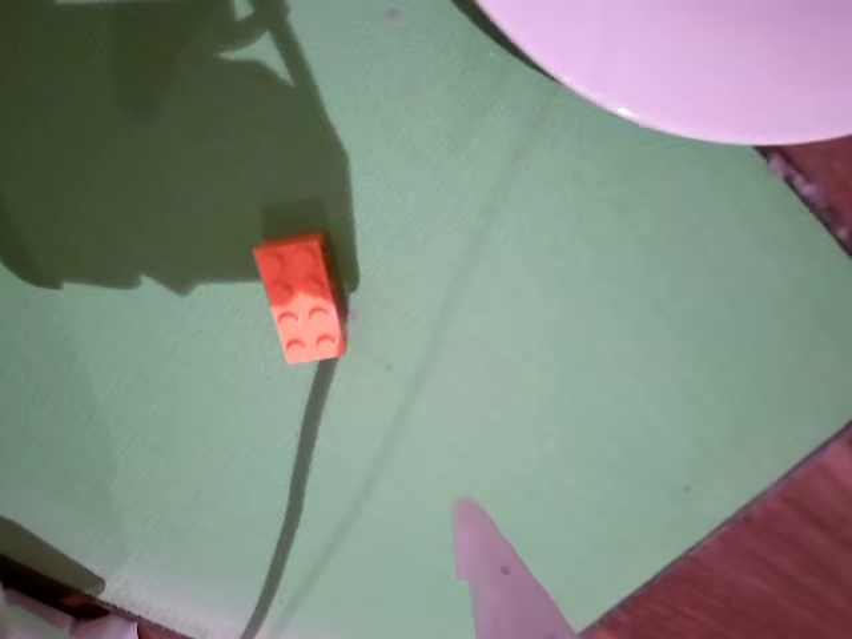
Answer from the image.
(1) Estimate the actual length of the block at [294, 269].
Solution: 0.032 m
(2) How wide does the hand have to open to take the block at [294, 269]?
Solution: 0.016 m
